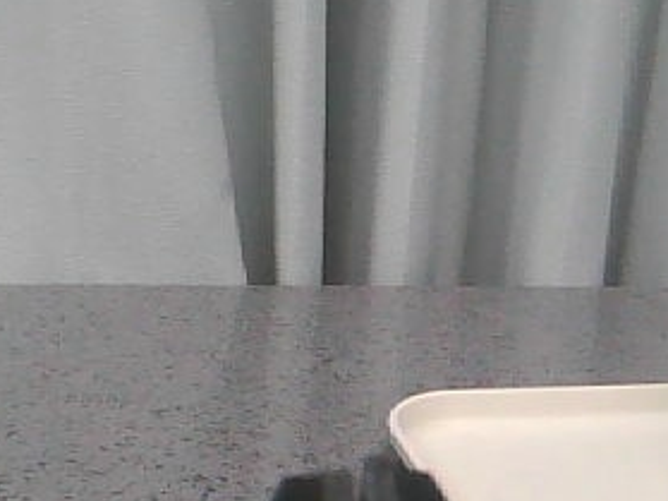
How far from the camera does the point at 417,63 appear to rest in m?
0.644

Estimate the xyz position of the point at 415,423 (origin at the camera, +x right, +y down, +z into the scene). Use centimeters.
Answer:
(3.1, 6.6, 44.6)

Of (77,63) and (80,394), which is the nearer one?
(80,394)

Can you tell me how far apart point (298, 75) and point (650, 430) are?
27.6 cm

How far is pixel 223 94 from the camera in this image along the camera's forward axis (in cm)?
62.7

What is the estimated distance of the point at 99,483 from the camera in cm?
39.5

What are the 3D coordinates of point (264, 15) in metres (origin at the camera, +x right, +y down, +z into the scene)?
(-0.037, -0.125, 0.628)

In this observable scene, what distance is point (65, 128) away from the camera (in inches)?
23.96

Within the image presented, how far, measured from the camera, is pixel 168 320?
573mm

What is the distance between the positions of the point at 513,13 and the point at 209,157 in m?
0.194

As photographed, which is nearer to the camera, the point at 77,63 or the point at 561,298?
the point at 77,63

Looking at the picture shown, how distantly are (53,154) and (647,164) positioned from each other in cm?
35.0

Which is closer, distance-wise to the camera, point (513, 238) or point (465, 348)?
point (465, 348)

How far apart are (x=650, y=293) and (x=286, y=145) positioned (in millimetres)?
228

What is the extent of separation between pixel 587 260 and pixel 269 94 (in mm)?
213

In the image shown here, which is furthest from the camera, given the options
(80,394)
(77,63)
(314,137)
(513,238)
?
(513,238)

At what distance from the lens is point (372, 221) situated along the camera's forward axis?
2.225 ft

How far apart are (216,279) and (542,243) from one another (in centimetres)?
19.2

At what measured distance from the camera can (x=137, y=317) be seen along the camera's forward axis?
574mm

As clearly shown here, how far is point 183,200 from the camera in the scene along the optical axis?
2.057 ft

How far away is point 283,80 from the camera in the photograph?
63.0 cm

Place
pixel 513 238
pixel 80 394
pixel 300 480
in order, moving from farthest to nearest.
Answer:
pixel 513 238 > pixel 80 394 > pixel 300 480

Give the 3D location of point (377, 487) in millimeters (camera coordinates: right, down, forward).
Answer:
(4, 22, 109)
